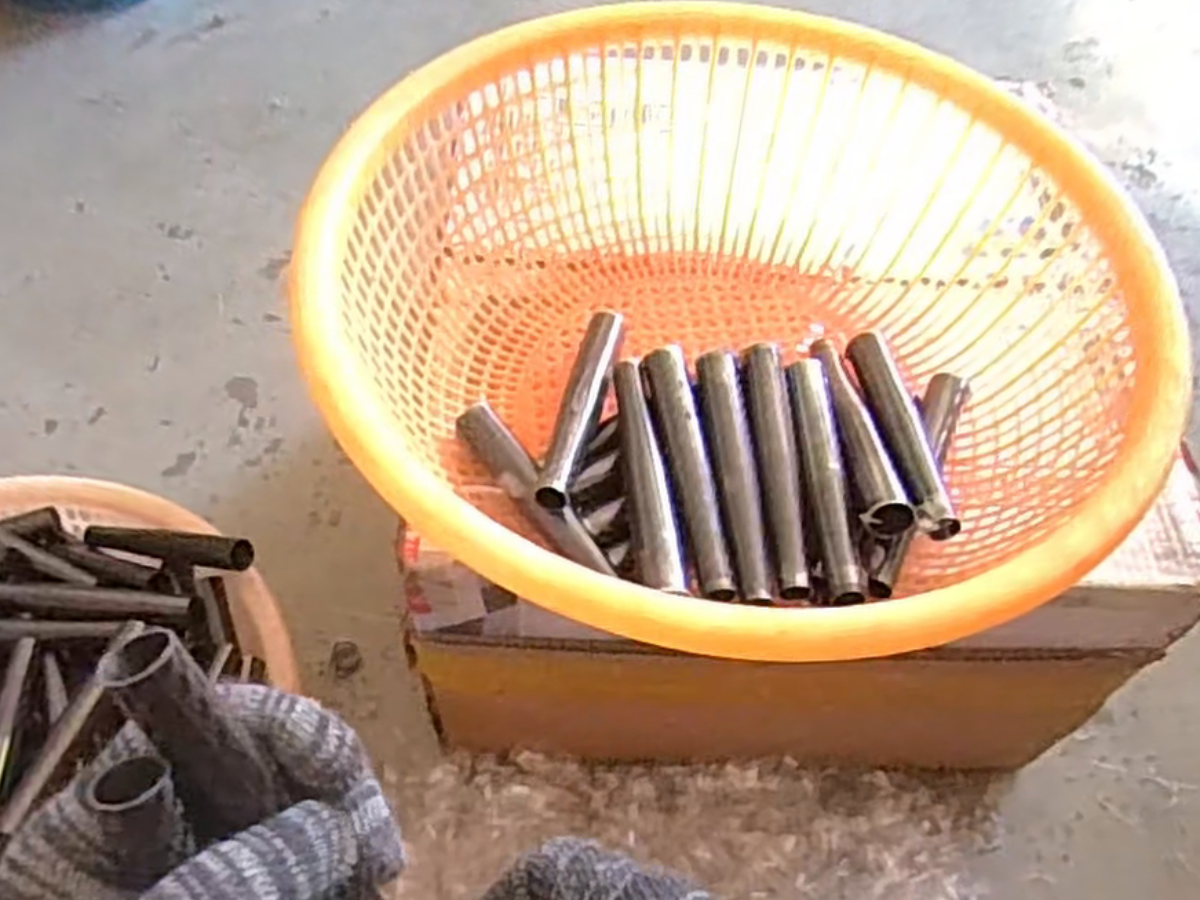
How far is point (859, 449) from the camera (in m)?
0.516
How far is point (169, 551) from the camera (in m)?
0.683
